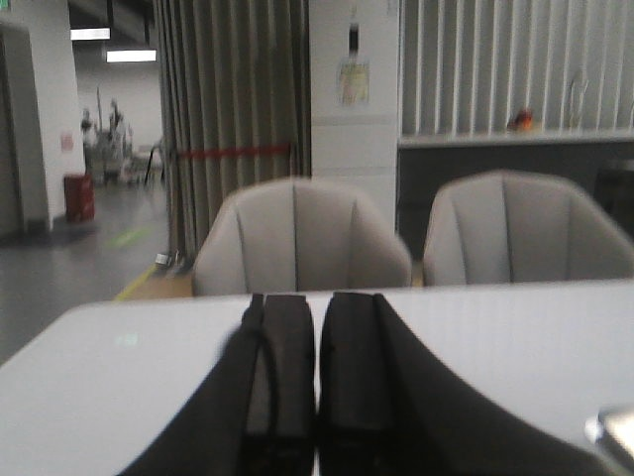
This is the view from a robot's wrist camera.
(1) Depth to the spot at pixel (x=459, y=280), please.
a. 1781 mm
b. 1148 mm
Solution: b. 1148 mm
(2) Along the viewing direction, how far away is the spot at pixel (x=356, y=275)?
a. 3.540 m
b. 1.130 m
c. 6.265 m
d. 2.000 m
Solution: b. 1.130 m
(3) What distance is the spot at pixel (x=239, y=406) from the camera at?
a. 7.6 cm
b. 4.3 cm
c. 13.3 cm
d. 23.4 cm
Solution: a. 7.6 cm
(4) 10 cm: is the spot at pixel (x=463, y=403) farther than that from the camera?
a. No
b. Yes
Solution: a. No
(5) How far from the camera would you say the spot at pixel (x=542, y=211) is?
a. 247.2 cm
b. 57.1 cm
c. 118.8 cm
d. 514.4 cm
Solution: c. 118.8 cm
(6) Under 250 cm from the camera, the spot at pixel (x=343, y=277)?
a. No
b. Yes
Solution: b. Yes
